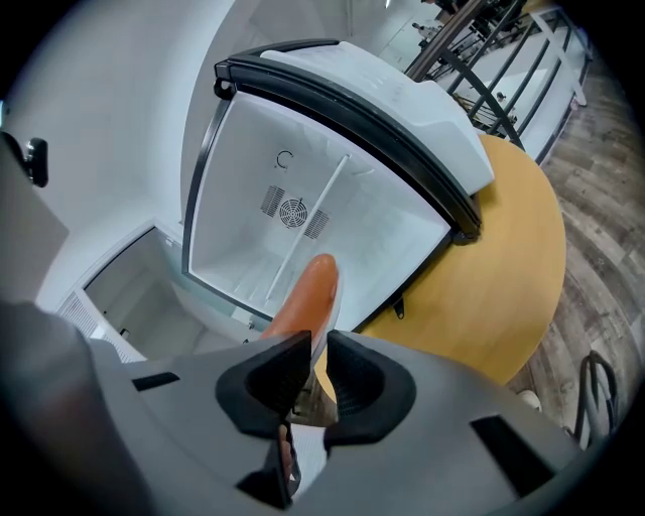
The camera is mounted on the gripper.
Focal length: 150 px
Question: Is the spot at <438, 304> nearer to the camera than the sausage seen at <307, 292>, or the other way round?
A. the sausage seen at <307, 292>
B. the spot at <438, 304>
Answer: A

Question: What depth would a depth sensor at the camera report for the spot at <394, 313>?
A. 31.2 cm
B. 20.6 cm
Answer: A

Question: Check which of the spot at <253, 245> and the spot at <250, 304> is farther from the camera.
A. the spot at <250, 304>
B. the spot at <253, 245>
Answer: B

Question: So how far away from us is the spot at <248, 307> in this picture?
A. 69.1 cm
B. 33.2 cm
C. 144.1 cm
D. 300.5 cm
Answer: B

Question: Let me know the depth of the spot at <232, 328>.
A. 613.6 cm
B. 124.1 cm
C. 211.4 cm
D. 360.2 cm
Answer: C

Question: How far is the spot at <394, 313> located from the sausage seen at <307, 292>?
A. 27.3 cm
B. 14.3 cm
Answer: A

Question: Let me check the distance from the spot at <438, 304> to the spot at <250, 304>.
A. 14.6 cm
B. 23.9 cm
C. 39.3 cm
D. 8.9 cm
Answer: C

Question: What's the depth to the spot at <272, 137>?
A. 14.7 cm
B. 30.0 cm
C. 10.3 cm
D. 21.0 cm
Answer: B

